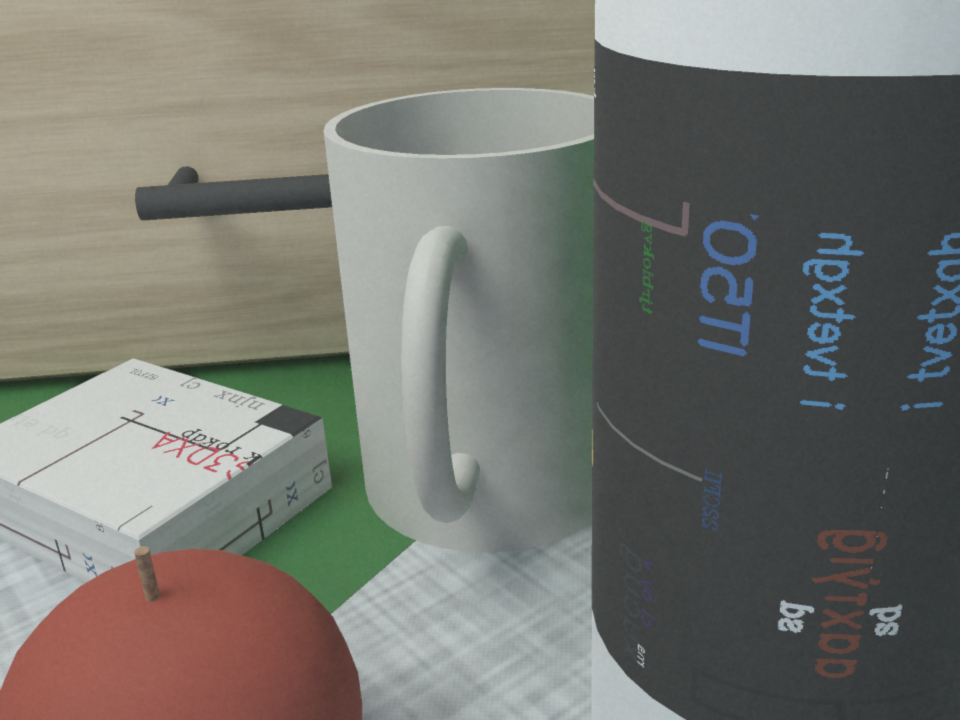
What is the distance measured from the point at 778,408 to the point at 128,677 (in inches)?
4.36

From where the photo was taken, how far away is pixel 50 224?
354mm

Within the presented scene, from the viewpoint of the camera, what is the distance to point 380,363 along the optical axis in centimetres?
26.5

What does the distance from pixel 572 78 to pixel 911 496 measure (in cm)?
24.1

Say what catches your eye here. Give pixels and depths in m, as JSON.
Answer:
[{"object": "box", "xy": [153, 469], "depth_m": 0.276}]

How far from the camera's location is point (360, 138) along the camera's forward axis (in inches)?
11.18

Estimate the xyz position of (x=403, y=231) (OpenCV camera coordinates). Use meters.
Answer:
(-0.019, -0.032, 0.241)

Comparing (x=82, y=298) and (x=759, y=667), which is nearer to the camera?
(x=759, y=667)

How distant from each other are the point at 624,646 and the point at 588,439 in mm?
102

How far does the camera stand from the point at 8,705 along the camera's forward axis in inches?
6.52

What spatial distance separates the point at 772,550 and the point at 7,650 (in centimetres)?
20.2

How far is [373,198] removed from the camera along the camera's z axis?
242 millimetres

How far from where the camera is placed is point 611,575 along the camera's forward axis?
0.581ft

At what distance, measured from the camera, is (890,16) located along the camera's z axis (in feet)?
0.365

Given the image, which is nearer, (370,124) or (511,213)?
(511,213)

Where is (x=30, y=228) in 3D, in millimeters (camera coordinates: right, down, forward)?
(-162, -47, 354)

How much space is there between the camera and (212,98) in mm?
339

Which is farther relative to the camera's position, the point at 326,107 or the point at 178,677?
the point at 326,107
